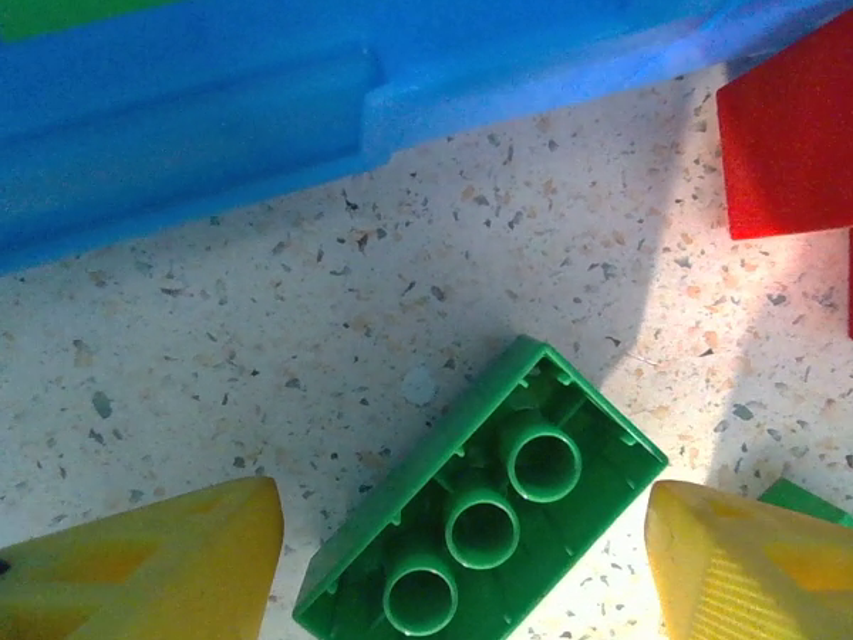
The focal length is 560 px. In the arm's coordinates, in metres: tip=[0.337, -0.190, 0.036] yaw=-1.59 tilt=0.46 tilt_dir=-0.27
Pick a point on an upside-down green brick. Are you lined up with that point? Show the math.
Upside-down green brick: at (484, 525)
Going straight down, the gripper lands at: (458, 495)
Error right in the picture ≈ 0.005 m
Error up in the picture ≈ -0.009 m
Picture right, in the arm's axes = (cos(yaw), sin(yaw)) = (cos(-1.59), sin(-1.59)) = (-0.019, -1.000)
Picture up, in the arm's axes = (-sin(yaw), cos(yaw)) = (1.000, -0.019)
Move = error right × picture right + error up × picture up = 0.005 × (-0.019, -1.000) + (-0.009) × (1.000, -0.019) = (-0.009, -0.005) m
Goal = tip + move = (0.337, -0.190) + (-0.009, -0.005) = (0.328, -0.195) m
Length of the move = √((-0.009)² + (-0.005)²) = 0.010 m
Lined up (within 0.02 m)? 0.010 < 0.02, so yes
